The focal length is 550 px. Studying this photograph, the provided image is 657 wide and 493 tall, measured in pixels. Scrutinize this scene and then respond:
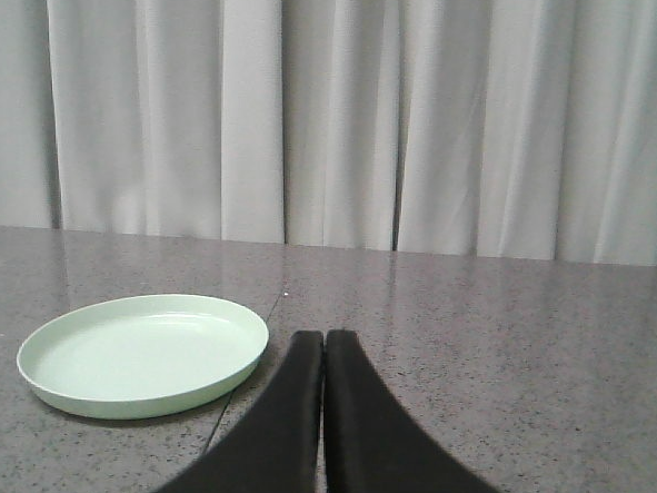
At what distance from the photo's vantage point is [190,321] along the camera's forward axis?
0.52 metres

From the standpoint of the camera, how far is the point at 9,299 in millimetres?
567

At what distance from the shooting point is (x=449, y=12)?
2.335 ft

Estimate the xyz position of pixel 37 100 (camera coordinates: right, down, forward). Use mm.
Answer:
(-419, -210, 793)

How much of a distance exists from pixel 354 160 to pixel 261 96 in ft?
0.51

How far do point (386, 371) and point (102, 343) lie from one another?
240 mm

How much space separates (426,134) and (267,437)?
71.9 cm

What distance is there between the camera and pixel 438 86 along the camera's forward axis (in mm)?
738

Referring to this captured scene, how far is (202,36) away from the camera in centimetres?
74.8

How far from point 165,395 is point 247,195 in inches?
18.28

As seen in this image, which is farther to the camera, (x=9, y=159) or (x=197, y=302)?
(x=9, y=159)

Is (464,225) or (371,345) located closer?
(371,345)

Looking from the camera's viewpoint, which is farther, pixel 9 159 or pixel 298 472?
pixel 9 159

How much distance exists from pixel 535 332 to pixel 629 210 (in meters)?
0.34

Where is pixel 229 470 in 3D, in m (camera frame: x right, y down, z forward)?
(-0.012, 0.027, 0.068)

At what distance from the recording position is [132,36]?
766 mm

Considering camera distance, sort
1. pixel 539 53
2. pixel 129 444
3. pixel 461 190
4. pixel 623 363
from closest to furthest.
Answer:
pixel 129 444 → pixel 623 363 → pixel 539 53 → pixel 461 190

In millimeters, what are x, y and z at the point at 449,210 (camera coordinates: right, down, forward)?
(174, -51, 792)

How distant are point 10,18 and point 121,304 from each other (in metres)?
0.50

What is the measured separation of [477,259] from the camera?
30.45 inches

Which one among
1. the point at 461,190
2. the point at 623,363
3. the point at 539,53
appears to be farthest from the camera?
the point at 461,190

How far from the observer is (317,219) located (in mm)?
811

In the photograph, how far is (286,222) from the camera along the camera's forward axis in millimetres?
810
